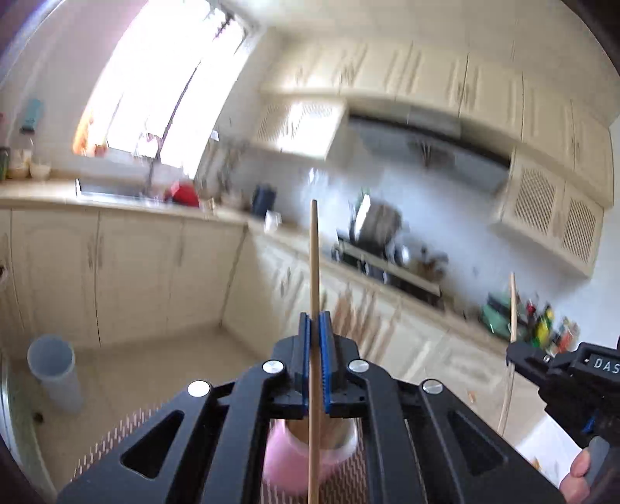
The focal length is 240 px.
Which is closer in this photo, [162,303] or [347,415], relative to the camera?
[347,415]

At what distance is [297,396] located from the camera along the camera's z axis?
6.8cm

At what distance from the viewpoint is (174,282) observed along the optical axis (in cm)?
111.5

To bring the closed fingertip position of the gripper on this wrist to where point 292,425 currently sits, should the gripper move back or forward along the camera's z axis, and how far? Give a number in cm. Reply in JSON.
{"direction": "forward", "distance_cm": 8.1}

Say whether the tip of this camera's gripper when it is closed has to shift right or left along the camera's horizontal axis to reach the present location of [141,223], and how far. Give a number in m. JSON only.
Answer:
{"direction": "left", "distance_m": 0.741}

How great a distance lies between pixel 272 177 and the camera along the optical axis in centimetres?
208.6

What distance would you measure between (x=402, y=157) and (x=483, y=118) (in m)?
0.66

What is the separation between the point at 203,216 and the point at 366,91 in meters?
1.21

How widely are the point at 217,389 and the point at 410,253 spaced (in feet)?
4.00

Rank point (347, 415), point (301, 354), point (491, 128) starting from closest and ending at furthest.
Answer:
point (347, 415)
point (301, 354)
point (491, 128)

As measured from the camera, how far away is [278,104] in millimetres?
1652

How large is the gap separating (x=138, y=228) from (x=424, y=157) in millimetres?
1565

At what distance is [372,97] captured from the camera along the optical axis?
118.7 centimetres

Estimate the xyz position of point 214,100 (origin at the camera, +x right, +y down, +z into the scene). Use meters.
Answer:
(-0.750, -1.215, 1.415)

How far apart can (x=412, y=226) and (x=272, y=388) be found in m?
1.63

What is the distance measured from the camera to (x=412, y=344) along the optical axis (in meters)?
0.96

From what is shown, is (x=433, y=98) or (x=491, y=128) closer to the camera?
(x=491, y=128)

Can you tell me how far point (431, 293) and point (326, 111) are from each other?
1.37m

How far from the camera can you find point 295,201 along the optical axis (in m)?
1.99

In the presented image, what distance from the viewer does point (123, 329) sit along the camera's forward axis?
0.90 metres

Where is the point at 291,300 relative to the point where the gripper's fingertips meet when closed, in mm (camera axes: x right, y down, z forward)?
(-111, 185, 1142)

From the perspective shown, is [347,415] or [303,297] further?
[303,297]

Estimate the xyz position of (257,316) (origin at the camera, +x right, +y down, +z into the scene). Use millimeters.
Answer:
(-336, 348, 1403)

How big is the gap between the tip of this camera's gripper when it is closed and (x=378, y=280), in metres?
1.07

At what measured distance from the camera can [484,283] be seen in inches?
50.06

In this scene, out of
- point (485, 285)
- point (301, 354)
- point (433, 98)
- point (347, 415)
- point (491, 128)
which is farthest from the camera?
point (485, 285)

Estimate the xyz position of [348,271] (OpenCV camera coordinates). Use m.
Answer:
(0.172, 0.057, 1.114)
